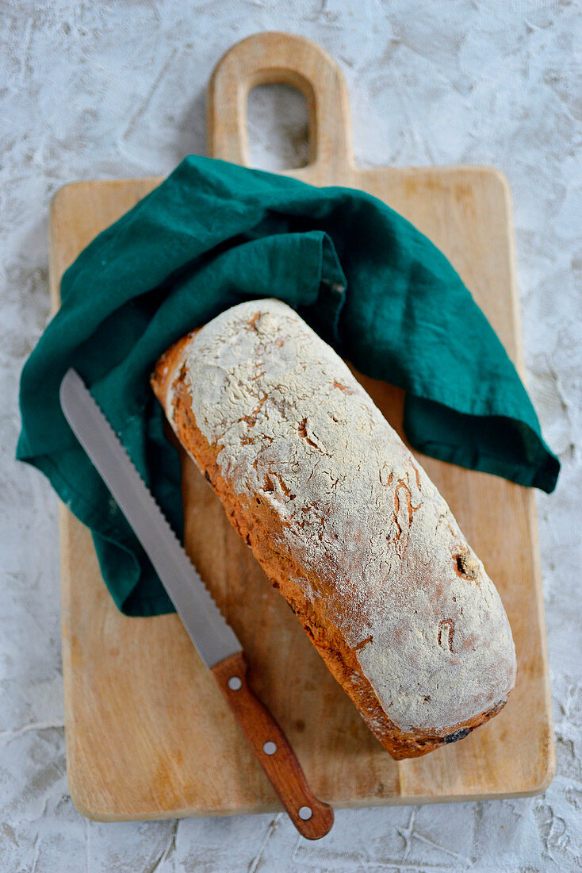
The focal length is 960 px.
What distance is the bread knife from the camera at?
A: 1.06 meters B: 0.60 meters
B: 0.60 meters
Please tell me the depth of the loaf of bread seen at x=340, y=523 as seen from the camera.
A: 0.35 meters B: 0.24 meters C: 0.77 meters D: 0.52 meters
D: 0.52 meters
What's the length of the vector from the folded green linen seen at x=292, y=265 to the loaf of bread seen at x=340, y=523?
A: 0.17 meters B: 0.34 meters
A: 0.17 meters
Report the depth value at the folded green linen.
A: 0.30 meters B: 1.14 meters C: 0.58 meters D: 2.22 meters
C: 0.58 meters
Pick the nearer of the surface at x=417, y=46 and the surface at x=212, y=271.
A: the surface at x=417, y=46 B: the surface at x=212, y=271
B: the surface at x=212, y=271
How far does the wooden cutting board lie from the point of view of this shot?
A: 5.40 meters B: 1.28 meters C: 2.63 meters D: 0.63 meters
D: 0.63 meters
